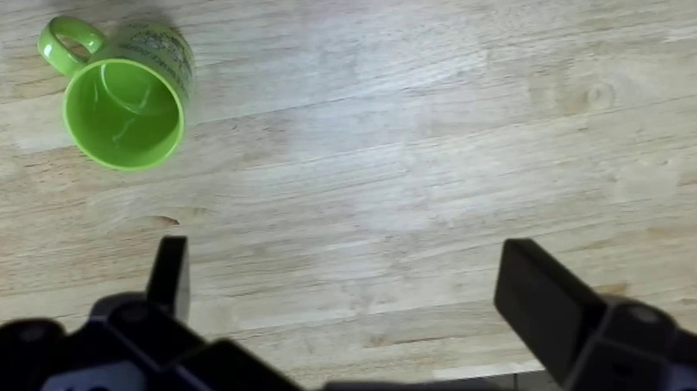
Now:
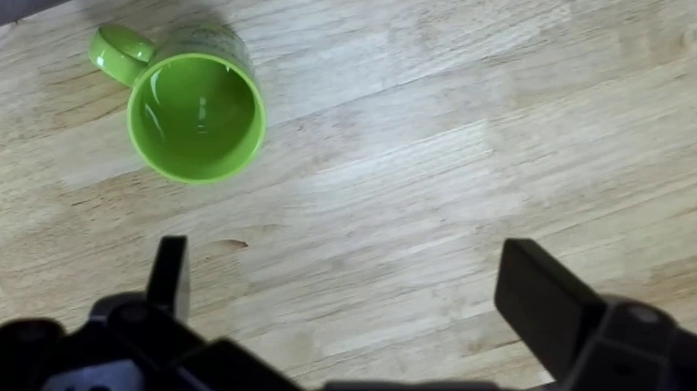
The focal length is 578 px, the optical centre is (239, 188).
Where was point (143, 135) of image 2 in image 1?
[78, 122]
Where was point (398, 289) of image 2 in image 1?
[312, 280]
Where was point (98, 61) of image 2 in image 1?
[45, 51]
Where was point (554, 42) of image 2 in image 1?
[470, 83]
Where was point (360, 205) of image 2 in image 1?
[283, 202]
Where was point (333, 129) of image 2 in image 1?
[264, 132]
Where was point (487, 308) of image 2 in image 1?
[392, 308]
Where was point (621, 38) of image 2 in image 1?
[531, 88]
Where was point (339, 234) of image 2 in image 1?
[263, 225]
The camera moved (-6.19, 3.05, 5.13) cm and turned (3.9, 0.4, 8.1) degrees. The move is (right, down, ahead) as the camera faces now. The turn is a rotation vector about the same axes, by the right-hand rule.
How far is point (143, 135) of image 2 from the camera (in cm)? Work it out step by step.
Same point in image 1: (78, 122)
Lens distortion: small
Without the rotation = (78, 122) rotated by (-3.9, -0.4, -8.1) degrees = (69, 185)
Shift in x = 69 - 143 = -74 px
Pixels from centre = 69 - 239 = -170 px
Depth = (focal length * move right - pixels from centre * move ahead) / shift = (578 * (-6.19) - (-170) * 5.13) / (-74) = (-3577.82 - (-872.1)) / (-74) = -2705.72 / (-74) = 36.6 cm
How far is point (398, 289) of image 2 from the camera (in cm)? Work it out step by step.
Same point in image 1: (312, 280)
Lens distortion: small
Without the rotation = (312, 280) rotated by (-3.9, -0.4, -8.1) degrees = (324, 309)
Shift in x = 324 - 398 = -74 px
Pixels from centre = 324 - 239 = 85 px
Depth = (focal length * move right - pixels from centre * move ahead) / shift = (578 * (-6.19) - 85 * 5.13) / (-74) = (-3577.82 - 436.05) / (-74) = -4013.87 / (-74) = 54.2 cm
